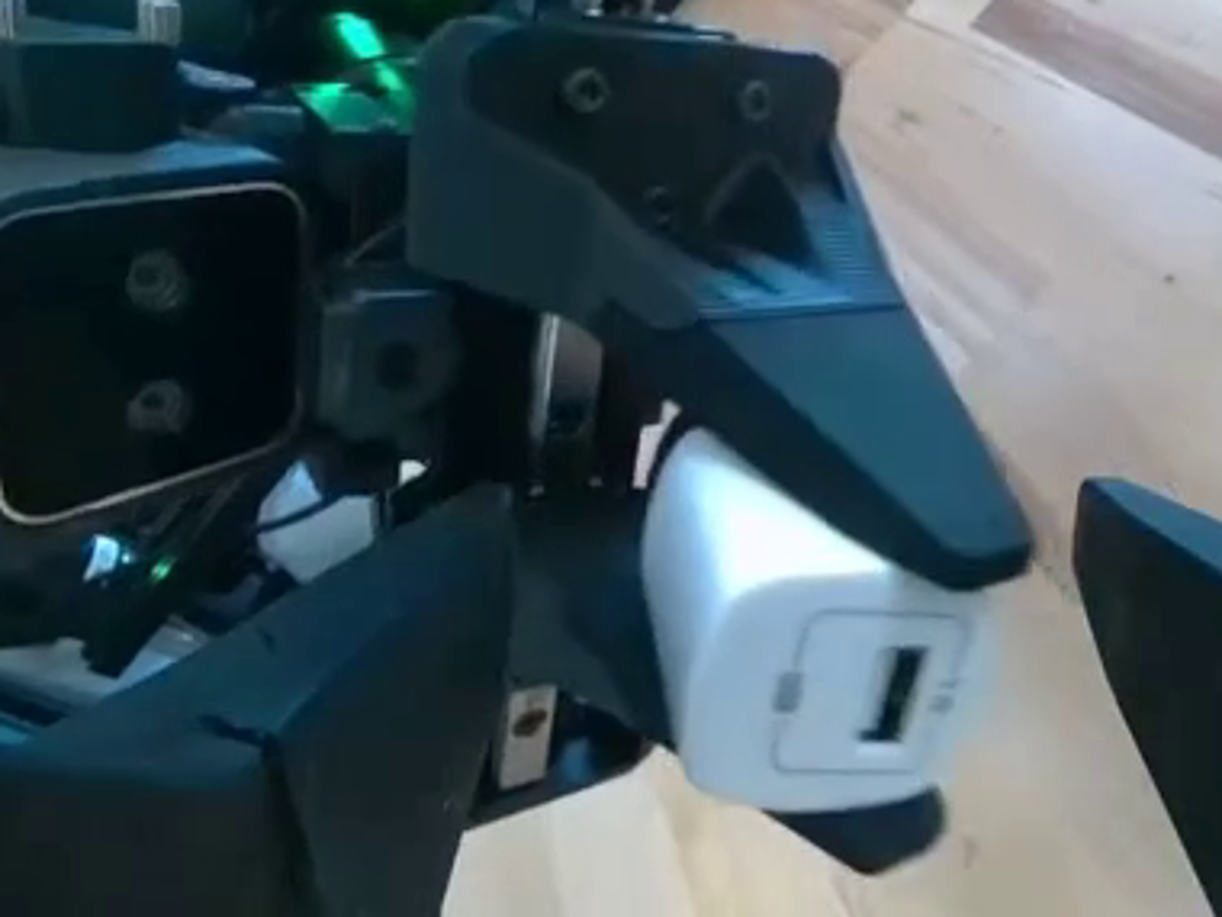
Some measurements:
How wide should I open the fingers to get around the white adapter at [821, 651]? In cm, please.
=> I'd estimate 4 centimeters.
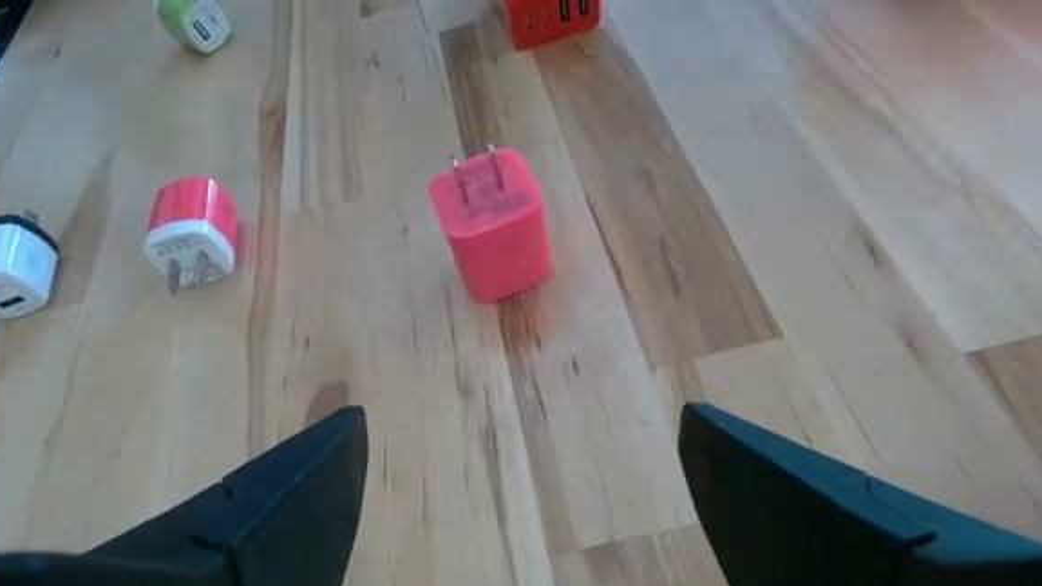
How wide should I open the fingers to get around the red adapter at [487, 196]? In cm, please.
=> I'd estimate 3 centimeters.
